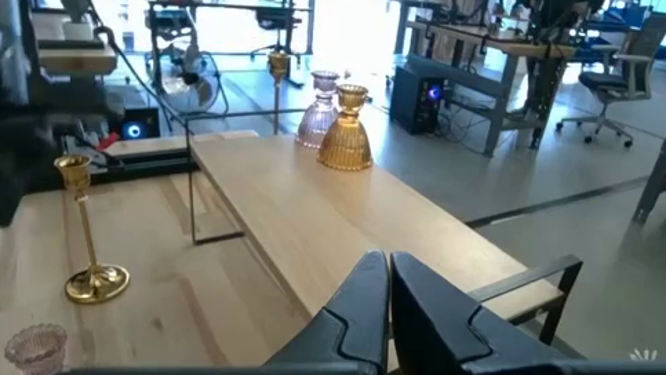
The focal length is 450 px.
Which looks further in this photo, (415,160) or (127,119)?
(415,160)

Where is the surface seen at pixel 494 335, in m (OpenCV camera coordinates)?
(0.024, 0.022, 0.064)

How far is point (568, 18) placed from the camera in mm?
3240

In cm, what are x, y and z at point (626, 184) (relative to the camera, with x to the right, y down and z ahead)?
(216.7, -2.5, 318.5)

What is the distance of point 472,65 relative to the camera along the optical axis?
11.812 feet

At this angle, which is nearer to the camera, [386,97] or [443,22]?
[443,22]

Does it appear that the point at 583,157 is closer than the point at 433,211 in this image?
No

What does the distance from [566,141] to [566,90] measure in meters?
1.331

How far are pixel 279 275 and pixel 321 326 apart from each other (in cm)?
28.4

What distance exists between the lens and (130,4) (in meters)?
3.603

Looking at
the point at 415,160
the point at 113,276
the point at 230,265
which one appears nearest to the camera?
the point at 113,276

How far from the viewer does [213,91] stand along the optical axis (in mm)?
3694

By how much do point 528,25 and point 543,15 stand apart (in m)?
0.129

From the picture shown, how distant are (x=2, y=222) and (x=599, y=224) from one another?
290.4cm

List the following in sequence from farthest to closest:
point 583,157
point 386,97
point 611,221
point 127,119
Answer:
1. point 386,97
2. point 583,157
3. point 611,221
4. point 127,119

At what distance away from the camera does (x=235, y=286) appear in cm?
55.0

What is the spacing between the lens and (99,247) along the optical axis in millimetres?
600

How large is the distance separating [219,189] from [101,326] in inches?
7.51

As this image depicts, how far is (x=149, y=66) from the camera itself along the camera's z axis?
143.20 inches

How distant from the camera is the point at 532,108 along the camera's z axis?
3.573 m

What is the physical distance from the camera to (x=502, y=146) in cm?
366.9

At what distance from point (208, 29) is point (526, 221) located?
3355mm

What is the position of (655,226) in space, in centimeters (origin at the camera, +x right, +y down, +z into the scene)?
(196.7, 23.9, 261.3)
